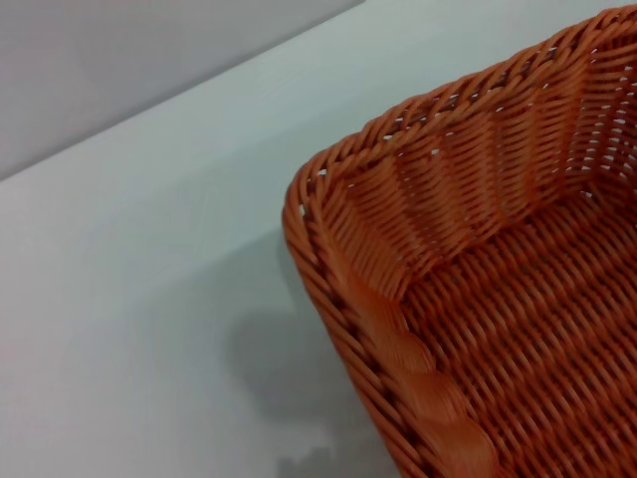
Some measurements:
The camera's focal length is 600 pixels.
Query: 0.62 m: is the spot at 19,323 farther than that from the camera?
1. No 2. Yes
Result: 1
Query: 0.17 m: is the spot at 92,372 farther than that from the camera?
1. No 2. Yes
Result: 2
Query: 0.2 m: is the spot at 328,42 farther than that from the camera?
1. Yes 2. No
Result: 1
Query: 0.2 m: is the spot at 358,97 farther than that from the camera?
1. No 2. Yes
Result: 2
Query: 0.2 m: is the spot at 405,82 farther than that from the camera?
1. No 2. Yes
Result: 2
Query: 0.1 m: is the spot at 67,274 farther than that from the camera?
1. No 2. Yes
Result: 2
